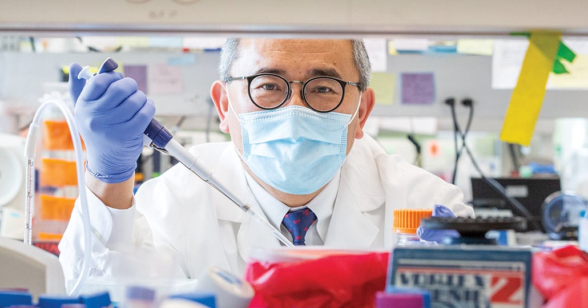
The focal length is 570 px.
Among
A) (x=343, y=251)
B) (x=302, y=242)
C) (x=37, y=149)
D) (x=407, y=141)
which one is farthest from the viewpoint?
(x=407, y=141)

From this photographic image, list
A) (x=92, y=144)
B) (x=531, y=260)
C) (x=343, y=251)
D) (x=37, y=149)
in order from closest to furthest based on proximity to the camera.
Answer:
1. (x=531, y=260)
2. (x=343, y=251)
3. (x=92, y=144)
4. (x=37, y=149)

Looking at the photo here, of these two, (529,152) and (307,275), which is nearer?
(307,275)

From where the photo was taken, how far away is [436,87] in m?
2.11

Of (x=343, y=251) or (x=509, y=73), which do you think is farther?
(x=509, y=73)

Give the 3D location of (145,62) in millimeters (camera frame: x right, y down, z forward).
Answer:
(-560, -345, 2154)

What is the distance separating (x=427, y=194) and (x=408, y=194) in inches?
2.1

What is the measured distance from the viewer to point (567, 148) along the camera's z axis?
4652 mm

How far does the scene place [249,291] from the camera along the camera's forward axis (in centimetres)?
61

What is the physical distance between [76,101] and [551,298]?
2.81ft

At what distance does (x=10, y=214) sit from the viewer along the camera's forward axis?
6.69 ft

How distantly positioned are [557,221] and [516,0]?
83.8 inches

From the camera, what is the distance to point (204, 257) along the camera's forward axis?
53.7 inches

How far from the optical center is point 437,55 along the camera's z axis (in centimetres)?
210

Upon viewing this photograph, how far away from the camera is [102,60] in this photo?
2.15 metres

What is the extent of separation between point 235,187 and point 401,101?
0.88m

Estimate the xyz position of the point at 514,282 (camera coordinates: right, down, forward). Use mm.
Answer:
(209, 122, 544)

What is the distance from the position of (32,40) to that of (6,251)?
87.5 inches

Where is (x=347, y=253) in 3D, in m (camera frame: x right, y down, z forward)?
(0.06, 0.12, 0.67)

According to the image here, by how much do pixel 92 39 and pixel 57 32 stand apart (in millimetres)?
1517

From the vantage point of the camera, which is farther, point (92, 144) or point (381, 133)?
point (381, 133)

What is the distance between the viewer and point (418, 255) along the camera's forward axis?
0.56 meters

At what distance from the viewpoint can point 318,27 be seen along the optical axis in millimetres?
655
